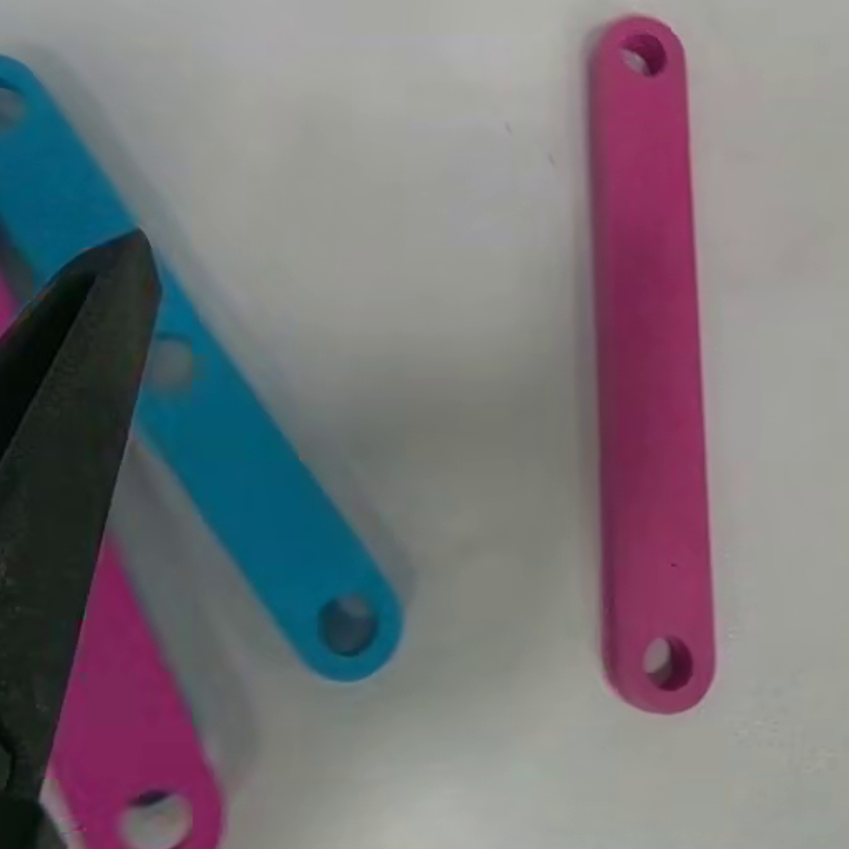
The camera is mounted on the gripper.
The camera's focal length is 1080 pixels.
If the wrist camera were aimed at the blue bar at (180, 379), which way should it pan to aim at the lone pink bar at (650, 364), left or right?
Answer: right
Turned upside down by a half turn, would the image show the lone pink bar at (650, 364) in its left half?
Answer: yes
